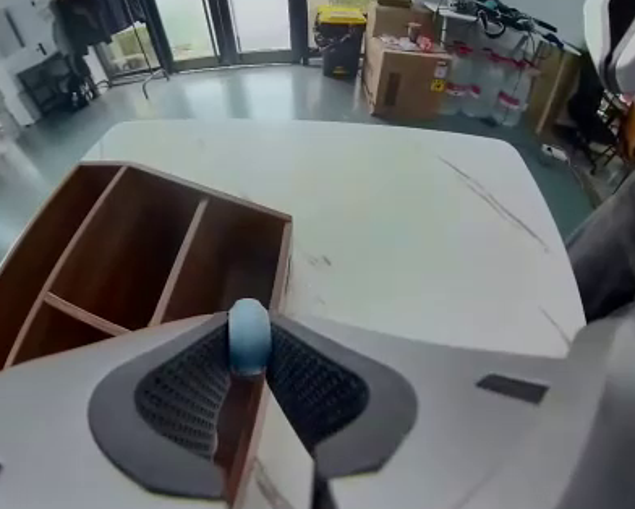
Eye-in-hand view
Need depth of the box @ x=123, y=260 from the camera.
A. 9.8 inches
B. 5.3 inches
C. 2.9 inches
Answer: B.
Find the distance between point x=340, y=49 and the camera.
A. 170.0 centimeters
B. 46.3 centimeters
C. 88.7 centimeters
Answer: A.
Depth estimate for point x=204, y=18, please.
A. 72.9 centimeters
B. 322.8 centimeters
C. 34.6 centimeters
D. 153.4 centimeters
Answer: D.
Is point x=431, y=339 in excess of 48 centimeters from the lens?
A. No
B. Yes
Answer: A.
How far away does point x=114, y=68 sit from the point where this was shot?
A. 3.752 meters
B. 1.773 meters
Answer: B.
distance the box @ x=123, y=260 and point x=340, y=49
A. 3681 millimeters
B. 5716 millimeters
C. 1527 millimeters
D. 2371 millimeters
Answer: D.
